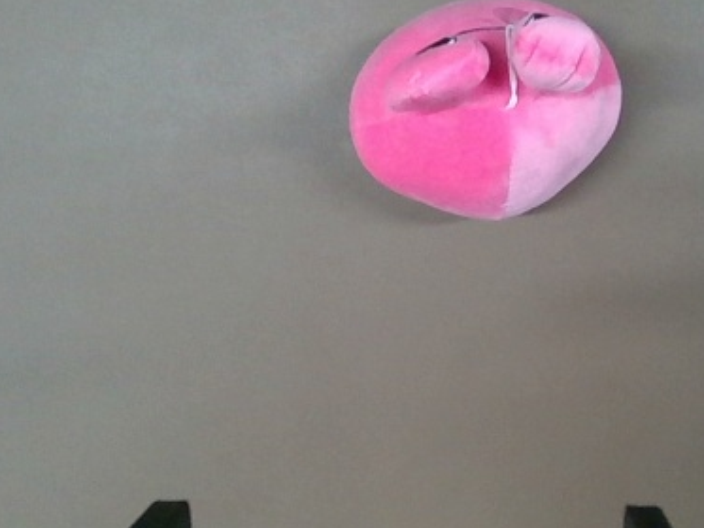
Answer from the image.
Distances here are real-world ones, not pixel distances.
Straight-line distance, point [36, 191] to point [452, 351]: 36.7 centimeters.
Looking through the camera, the toy at [486, 104] is about 42.4 centimeters away.
Point [342, 510] lies at roughly 65.2 centimeters from the camera.
The photo places point [214, 51] at a depth of 59.2 centimeters.
Point [25, 268] has a depth from the camera of 65.8 centimeters.
The z-distance from the camera to point [36, 191] is 64.2 centimeters.
In terms of distance to the camera, between point [34, 476] and point [452, 351] the larger belongs to point [34, 476].
The camera sees point [17, 374] at a depth of 68.0 centimeters.
